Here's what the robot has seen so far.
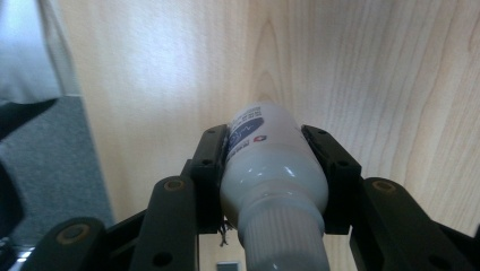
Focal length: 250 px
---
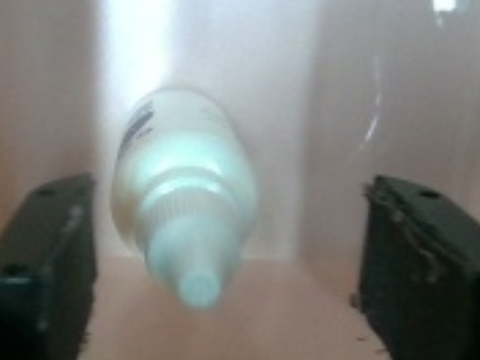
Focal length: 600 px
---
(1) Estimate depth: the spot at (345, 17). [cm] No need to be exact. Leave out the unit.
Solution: 16
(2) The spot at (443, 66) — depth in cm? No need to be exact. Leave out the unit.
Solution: 17
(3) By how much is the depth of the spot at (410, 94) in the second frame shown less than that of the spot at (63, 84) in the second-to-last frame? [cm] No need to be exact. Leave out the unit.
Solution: 6
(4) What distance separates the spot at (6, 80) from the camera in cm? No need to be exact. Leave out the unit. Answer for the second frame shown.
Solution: 16
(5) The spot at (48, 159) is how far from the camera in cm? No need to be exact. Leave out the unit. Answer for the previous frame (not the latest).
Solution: 89
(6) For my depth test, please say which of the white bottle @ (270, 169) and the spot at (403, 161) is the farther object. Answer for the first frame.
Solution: spot at (403, 161)
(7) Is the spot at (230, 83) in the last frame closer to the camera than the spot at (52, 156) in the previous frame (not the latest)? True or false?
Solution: true
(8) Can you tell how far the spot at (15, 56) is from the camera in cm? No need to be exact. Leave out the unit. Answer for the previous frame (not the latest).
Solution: 19
